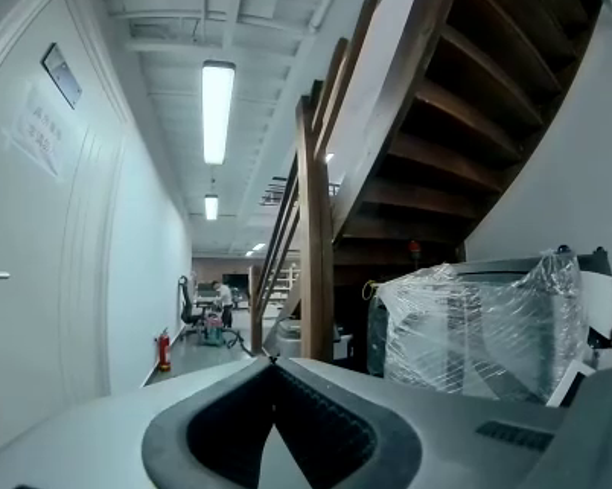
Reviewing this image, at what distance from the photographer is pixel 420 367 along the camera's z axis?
776mm

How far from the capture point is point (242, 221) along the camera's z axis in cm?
446.1

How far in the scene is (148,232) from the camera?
2.221m

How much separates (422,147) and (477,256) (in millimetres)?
1430

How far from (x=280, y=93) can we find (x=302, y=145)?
0.786 m

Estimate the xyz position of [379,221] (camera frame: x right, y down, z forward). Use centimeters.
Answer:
(57.3, -17.7, 176.5)

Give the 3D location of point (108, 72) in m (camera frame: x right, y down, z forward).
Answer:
(-1.174, -1.096, 0.911)

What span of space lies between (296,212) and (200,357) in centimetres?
296.6

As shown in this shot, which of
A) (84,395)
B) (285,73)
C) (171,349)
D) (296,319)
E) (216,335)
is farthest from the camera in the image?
(216,335)

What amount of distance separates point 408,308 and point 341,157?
75.81 inches

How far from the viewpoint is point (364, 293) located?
6.495ft

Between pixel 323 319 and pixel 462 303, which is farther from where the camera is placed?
pixel 323 319

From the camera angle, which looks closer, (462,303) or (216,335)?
(462,303)

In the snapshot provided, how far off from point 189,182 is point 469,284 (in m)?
4.227

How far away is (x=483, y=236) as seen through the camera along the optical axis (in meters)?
2.008

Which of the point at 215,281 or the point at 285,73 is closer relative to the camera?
the point at 285,73

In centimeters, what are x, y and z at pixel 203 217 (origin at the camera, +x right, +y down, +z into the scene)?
(-208.0, -57.2, 435.5)

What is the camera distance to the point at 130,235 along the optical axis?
5.615 feet

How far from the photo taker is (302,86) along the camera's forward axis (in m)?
1.753

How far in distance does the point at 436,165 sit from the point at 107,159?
2.139 metres

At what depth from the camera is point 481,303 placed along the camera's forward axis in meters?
0.619

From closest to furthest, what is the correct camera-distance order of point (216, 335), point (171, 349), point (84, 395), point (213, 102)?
point (84, 395) < point (213, 102) < point (171, 349) < point (216, 335)

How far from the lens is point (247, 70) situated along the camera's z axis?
1.731 m
